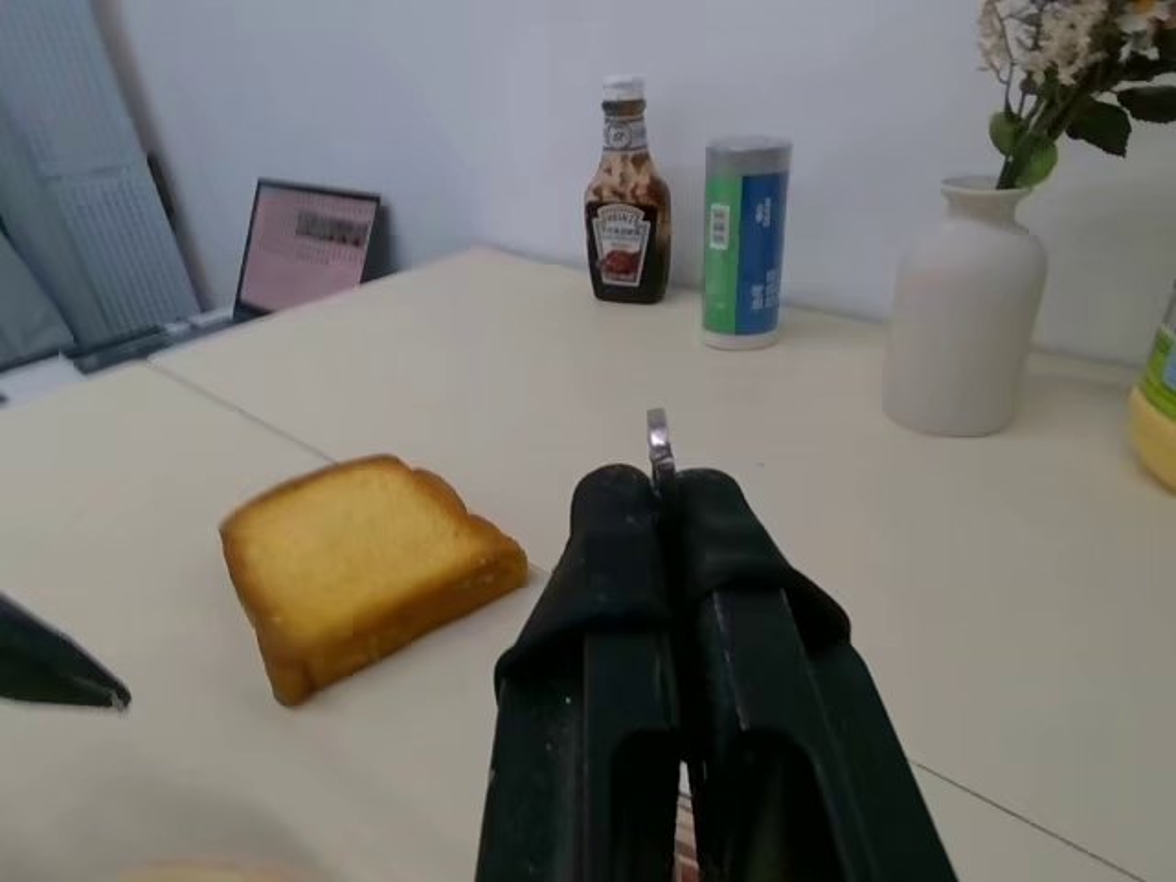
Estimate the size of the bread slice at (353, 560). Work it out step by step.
True size: about 10.4 cm
Endpoints: (249, 616), (461, 503)
Size in the image = sqrt((461 - 249)^2 + (616 - 503)^2) = 240 px
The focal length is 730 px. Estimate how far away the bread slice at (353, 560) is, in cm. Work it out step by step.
Distance from the camera = focal length * true size / size in the image = 730 * 10.4 / 240 = 31.6 cm
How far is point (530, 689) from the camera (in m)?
0.065
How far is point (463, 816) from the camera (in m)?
0.232
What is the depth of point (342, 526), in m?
0.342
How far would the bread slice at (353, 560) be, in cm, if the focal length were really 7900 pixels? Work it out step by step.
Distance from the camera = focal length * true size / size in the image = 7900 * 10.4 / 240 = 342.3 cm
